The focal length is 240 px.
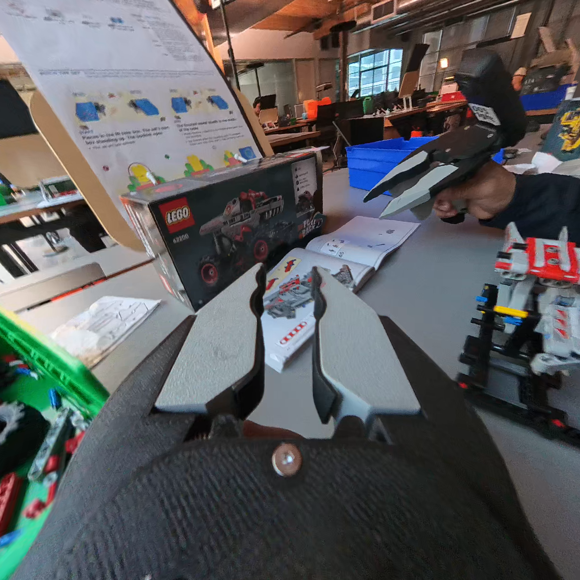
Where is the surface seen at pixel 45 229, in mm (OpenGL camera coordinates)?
(-1282, 319, -1274)

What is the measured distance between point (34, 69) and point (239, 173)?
0.930 ft

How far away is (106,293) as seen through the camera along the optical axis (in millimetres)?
382

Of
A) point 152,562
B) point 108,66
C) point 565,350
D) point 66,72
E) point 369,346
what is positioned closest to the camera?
point 152,562

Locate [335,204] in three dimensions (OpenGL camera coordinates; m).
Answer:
(0.113, 0.213, -0.603)

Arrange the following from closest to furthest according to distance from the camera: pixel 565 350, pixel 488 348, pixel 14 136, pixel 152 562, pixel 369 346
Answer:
pixel 152 562 < pixel 369 346 < pixel 565 350 < pixel 488 348 < pixel 14 136

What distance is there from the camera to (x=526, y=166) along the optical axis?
24.19 inches

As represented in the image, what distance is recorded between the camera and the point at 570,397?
0.177 meters

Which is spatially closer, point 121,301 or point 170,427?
point 170,427

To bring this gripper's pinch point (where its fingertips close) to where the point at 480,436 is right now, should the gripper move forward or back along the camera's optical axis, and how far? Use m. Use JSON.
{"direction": "back", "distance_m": 0.095}

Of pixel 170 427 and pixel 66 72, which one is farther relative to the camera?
pixel 66 72

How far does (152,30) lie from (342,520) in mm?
647

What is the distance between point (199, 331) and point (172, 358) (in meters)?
0.013

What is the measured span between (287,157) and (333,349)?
1.183 ft

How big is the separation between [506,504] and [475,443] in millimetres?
11

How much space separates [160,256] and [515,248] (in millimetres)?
342

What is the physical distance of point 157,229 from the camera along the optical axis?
246 millimetres

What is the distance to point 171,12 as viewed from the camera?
0.442 meters

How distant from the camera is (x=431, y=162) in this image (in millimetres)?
345

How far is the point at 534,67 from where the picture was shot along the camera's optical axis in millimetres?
1892

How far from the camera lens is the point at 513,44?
4.830 m

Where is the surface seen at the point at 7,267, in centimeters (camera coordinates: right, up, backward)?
(-162.8, 12.8, -140.4)

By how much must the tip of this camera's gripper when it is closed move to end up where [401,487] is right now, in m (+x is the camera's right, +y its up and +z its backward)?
(0.021, -0.052, 0.106)

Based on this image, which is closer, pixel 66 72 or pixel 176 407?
pixel 176 407

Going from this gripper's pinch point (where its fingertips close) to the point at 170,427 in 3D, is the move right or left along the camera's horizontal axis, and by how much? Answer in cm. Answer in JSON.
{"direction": "left", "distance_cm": 2.9}

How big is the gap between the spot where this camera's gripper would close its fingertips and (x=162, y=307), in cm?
25.6

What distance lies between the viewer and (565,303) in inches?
6.60
